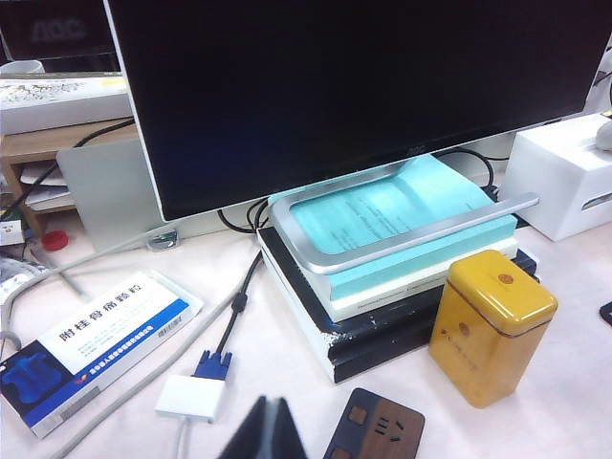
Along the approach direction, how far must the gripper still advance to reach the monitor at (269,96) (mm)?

299 millimetres.

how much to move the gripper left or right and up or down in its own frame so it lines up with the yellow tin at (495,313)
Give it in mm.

The gripper should go 158 millimetres right and 157 millimetres down.

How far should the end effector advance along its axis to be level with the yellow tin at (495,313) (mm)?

About 221 millimetres, forward only.

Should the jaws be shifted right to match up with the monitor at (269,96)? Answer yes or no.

No.

